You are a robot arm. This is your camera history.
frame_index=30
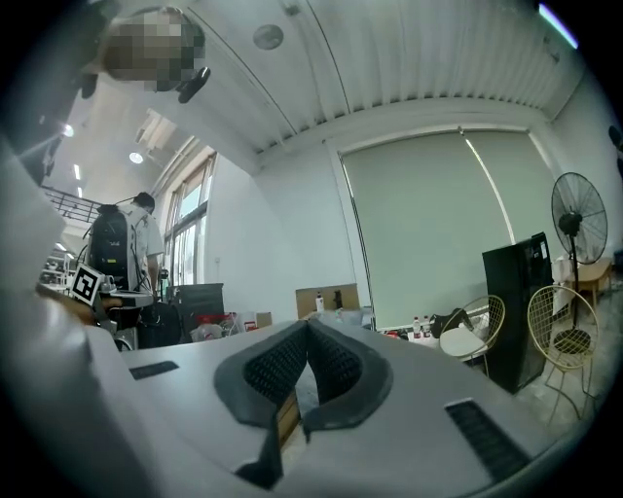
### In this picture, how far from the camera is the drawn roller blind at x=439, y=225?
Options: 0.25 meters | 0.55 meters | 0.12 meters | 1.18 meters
1.18 meters

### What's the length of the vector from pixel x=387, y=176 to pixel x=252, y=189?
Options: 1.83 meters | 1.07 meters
1.83 meters

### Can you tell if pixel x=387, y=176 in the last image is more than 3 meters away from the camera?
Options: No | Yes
No

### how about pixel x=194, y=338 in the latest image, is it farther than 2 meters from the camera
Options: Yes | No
No

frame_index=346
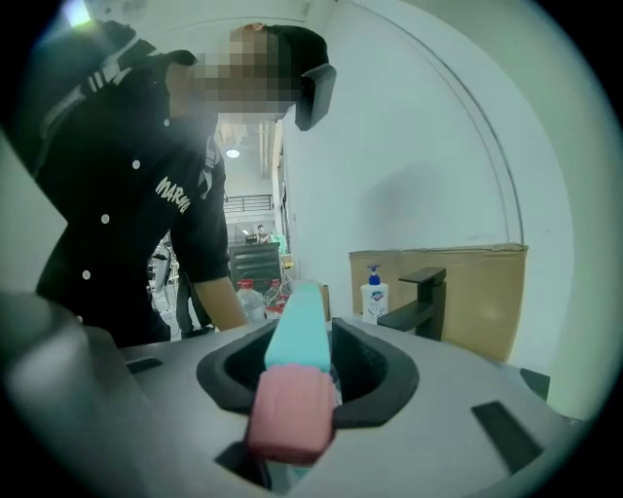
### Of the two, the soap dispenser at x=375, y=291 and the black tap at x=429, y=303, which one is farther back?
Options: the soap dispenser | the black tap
the soap dispenser

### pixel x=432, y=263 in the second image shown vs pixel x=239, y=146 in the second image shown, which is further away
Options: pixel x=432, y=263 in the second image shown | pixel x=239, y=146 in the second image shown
pixel x=239, y=146 in the second image shown

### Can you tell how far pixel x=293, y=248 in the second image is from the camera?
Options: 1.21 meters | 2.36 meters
2.36 meters

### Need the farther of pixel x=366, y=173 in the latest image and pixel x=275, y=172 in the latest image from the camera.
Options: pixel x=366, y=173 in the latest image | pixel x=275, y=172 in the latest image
pixel x=275, y=172 in the latest image

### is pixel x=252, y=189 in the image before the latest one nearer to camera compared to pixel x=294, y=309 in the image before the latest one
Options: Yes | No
No

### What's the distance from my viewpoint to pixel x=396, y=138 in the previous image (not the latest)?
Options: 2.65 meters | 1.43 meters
1.43 meters

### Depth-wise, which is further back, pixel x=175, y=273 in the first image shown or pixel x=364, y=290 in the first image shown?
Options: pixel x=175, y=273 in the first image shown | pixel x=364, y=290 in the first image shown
pixel x=175, y=273 in the first image shown

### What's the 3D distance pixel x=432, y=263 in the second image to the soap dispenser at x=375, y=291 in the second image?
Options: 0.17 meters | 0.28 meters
0.17 meters

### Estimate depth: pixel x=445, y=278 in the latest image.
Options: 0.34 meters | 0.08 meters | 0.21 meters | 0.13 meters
0.21 meters

